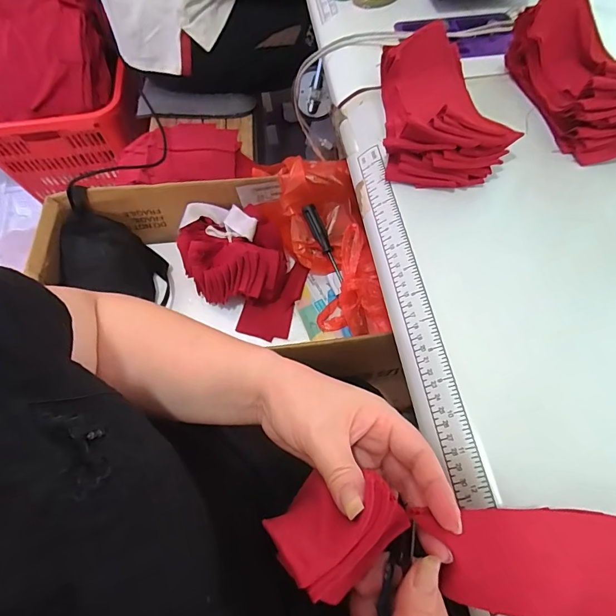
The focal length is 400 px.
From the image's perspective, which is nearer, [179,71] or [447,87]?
[447,87]

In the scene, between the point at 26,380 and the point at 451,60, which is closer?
the point at 26,380

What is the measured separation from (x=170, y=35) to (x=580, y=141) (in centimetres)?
74.6

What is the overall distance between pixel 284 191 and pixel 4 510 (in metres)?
0.58

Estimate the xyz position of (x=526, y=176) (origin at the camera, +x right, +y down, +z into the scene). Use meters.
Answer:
(0.210, -0.127, 0.384)

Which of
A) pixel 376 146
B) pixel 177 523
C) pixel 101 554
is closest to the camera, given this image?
pixel 101 554

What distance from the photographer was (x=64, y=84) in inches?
38.73

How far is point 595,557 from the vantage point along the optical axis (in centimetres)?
23.3

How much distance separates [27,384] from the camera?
19.2 cm

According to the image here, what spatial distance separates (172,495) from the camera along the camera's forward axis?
0.23 metres

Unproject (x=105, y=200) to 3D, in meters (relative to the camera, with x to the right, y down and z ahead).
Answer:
(-0.336, -0.179, 0.662)

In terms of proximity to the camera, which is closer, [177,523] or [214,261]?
[177,523]

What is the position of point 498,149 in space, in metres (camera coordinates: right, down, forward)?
(0.170, -0.142, 0.356)

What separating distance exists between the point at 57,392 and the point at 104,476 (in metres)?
0.05

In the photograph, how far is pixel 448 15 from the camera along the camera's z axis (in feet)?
1.63

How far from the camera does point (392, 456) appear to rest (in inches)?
9.99

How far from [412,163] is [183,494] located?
0.33m

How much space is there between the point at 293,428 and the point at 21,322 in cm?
16.2

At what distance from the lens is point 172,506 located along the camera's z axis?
0.731 feet

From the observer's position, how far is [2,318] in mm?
200

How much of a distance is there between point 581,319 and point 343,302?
0.31m

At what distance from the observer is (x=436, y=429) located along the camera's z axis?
0.30m

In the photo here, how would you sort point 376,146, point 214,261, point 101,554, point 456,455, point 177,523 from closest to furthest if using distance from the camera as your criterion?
point 101,554 < point 177,523 < point 456,455 < point 376,146 < point 214,261
